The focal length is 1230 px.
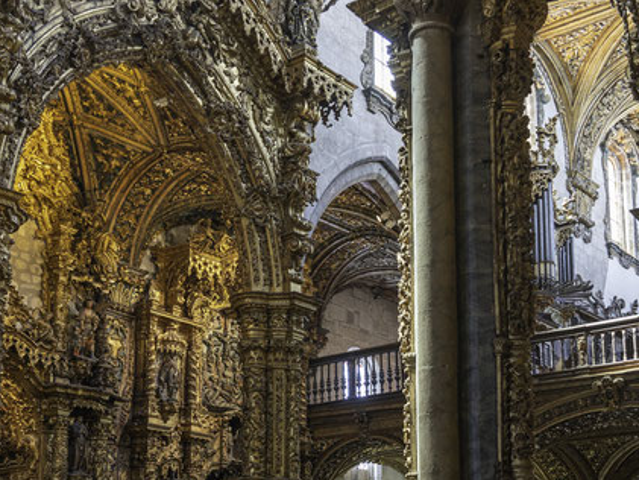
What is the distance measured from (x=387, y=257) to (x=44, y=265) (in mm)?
9707

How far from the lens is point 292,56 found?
18.6 meters

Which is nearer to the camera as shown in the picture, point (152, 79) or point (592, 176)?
point (152, 79)

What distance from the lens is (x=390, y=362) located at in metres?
25.0

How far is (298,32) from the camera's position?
752 inches

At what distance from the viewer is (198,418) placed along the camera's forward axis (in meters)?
22.8

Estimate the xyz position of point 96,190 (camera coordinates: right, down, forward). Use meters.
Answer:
(-3.81, -0.85, 21.14)

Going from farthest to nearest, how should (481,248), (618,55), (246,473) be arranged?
(618,55), (246,473), (481,248)

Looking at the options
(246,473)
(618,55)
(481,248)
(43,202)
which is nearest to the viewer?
(481,248)

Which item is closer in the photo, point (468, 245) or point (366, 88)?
point (468, 245)

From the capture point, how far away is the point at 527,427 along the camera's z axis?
753cm

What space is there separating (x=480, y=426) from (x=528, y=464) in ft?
1.21

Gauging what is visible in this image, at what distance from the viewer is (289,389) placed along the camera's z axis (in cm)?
1793

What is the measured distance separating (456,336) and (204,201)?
48.0ft

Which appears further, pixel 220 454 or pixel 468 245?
pixel 220 454

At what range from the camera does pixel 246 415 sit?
701 inches

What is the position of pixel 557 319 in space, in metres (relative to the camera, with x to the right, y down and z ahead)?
(5.33, 1.78, 27.31)

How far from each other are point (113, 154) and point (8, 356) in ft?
12.7

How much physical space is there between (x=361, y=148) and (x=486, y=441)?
14987mm

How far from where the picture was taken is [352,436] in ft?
80.4

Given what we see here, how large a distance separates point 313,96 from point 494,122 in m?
10.9

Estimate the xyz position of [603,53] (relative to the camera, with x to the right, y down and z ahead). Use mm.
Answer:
(6608, -4329, 28365)

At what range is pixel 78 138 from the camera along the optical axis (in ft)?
68.0
